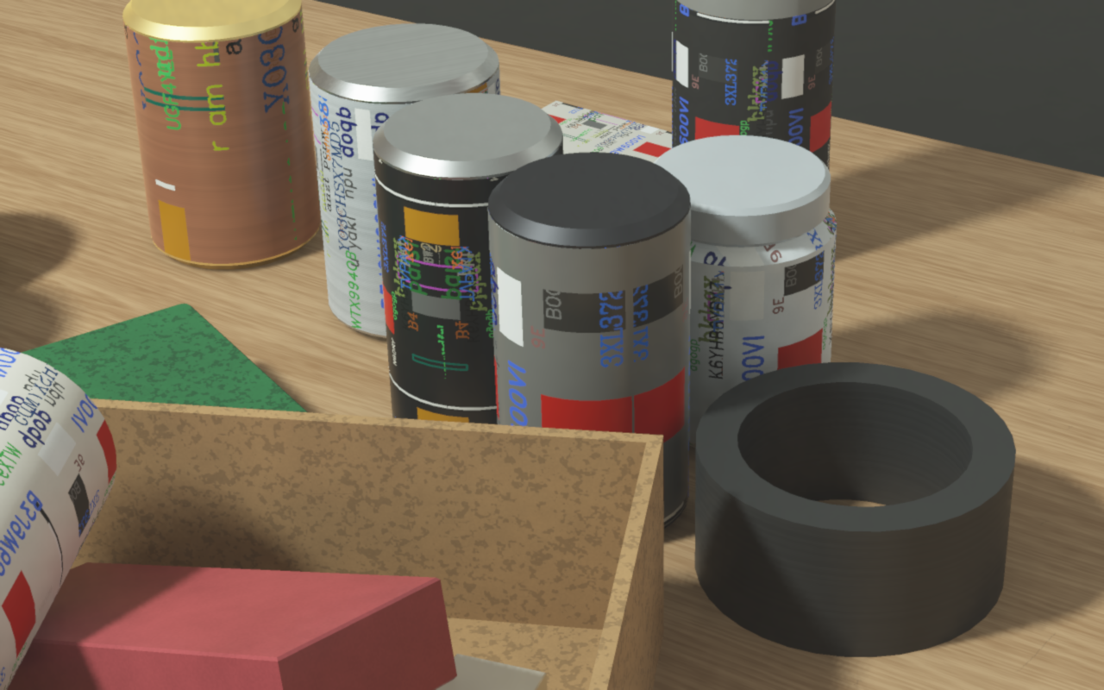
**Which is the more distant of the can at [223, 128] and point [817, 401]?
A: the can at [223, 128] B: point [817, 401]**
A: the can at [223, 128]

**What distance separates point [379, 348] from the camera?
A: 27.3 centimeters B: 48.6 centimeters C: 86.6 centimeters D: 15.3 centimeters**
C: 86.6 centimeters

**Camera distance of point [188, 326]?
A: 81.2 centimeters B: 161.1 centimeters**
A: 81.2 centimeters

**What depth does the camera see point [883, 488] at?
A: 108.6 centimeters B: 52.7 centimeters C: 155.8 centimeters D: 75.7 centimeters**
D: 75.7 centimeters

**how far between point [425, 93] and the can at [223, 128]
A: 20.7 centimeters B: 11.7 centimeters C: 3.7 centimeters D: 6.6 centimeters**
B: 11.7 centimeters

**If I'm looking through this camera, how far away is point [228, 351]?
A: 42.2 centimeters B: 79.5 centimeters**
B: 79.5 centimeters

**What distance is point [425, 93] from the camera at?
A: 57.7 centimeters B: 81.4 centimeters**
B: 81.4 centimeters

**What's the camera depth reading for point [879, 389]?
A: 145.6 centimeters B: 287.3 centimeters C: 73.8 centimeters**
C: 73.8 centimeters

